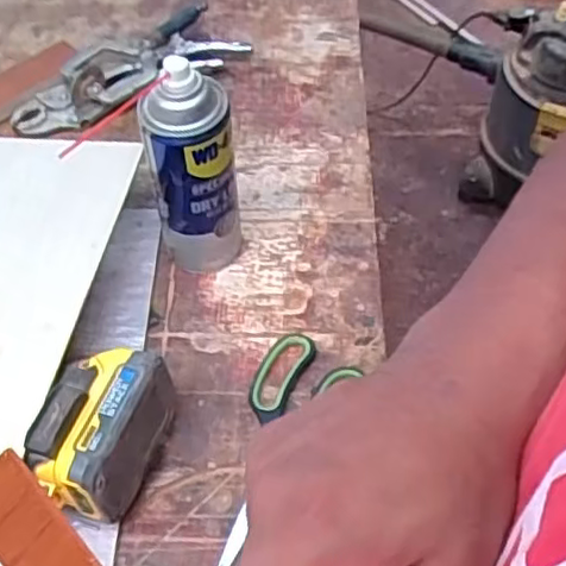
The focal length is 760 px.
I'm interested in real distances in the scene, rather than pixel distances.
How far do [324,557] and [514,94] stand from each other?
4.837ft

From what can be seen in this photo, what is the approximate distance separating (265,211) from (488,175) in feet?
3.752

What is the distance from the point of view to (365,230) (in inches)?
26.01

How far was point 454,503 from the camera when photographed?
228mm

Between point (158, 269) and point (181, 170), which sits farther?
point (158, 269)

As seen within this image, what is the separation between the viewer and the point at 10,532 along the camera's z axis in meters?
0.195

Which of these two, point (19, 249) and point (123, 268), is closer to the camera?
point (19, 249)

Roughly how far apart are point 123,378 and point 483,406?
284 mm

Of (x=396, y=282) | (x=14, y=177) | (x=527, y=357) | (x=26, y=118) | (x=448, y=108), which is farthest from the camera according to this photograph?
(x=448, y=108)

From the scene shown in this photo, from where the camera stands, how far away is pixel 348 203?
67.9 centimetres

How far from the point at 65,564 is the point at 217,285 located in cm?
43.4

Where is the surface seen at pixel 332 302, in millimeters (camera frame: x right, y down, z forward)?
(39, 16, 618)

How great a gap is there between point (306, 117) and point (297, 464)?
1.805 feet

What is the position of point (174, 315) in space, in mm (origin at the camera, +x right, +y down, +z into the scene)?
(-88, 27, 611)

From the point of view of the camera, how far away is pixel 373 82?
2.082 meters

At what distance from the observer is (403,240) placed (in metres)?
1.751

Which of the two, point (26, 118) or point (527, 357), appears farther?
point (26, 118)

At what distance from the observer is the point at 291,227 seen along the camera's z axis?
0.663 meters

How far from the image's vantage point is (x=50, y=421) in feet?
1.491

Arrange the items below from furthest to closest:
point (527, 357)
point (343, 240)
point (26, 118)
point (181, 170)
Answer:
point (26, 118) > point (343, 240) > point (181, 170) > point (527, 357)

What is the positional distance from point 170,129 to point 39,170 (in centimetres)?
14.5

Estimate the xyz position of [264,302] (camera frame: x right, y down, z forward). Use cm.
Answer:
(-1.5, 1.6, 62.2)

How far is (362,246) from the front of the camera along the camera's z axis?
651 mm
